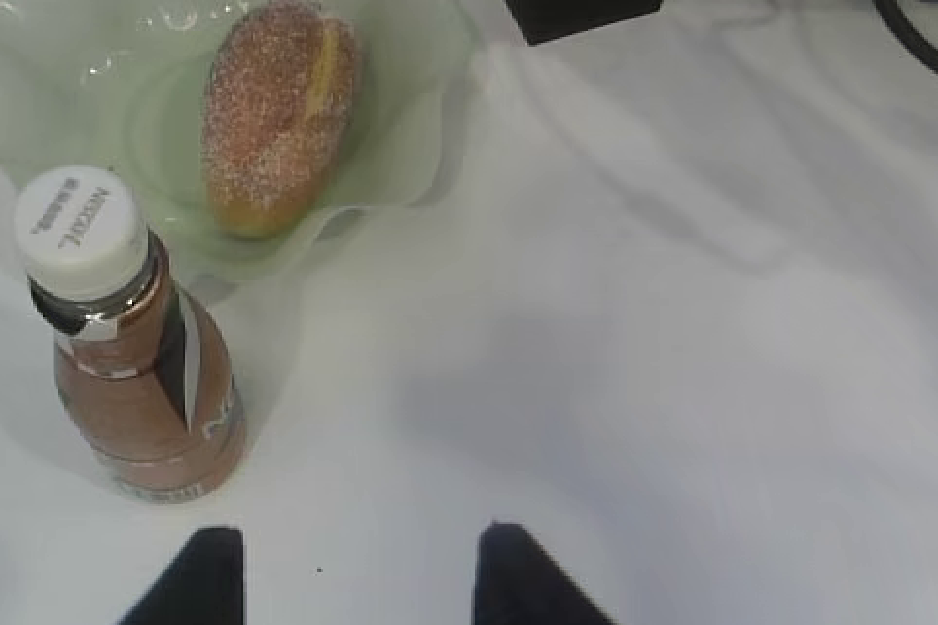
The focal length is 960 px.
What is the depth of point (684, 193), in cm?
43.1
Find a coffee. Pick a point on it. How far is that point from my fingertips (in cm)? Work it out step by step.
Where the fingertips would meet: pixel (357, 595), depth ≈ 12.0 cm
Coffee: pixel (129, 345), depth ≈ 26.6 cm
Ahead = object depth − fingertip depth = 26.6 − 12.0 = 14.6 cm
Right of the fingertips ≈ -6.1 cm
Down from the fingertips ≈ -3.1 cm
Distance = √(ahead² + right² + down²) = √(14.6² + (-6.1)² + (-3.1)²) = 16.1 cm
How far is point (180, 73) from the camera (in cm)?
46.1
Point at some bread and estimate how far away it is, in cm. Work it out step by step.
Position in the image: (281, 102)
Edges: (243, 235), (305, 2)
Size in the image = √((305 − 243)² + (235 − 2)²) = 241 px
Real size ≈ 10.2 cm
Distance from the camera = focal length × real size ÷ size in the image = 960 × 10.2 ÷ 241 = 40.6 cm
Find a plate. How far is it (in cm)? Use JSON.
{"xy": [6, 94], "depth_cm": 40.6}
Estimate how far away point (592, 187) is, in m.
0.433
